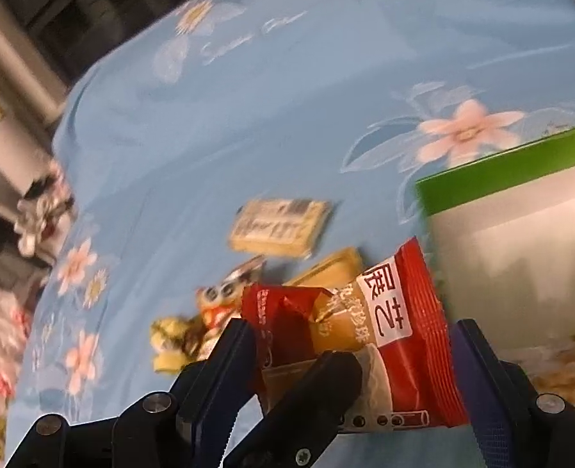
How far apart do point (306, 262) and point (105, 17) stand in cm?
125.0

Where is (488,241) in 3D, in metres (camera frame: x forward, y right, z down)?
(0.266, 0.148, 0.006)

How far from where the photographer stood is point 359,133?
42.8 centimetres

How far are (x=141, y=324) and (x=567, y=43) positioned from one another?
605mm

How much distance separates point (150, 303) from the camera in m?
0.43

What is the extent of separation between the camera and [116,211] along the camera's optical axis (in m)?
0.63

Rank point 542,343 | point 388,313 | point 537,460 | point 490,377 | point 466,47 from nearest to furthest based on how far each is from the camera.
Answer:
point 537,460
point 490,377
point 388,313
point 542,343
point 466,47

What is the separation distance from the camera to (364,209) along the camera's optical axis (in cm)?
35.6

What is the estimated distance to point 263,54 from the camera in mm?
535

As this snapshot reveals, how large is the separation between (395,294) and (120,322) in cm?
40.9

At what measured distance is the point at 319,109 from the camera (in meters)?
0.50

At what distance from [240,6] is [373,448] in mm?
579

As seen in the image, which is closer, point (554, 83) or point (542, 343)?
point (542, 343)

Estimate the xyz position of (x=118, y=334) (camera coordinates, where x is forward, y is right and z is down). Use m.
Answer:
(0.433, -0.206, 0.118)

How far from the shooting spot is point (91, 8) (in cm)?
107.2

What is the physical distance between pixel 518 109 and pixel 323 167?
0.707ft

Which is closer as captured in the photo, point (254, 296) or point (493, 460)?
point (493, 460)

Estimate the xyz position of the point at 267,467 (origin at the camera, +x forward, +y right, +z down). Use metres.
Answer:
(0.083, -0.007, 0.055)

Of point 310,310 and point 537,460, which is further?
point 310,310

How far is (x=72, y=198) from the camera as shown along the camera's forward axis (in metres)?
0.76

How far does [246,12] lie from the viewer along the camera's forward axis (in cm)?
52.3

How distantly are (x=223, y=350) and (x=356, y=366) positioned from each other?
0.04m

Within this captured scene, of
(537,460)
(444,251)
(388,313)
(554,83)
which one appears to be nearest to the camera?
(537,460)
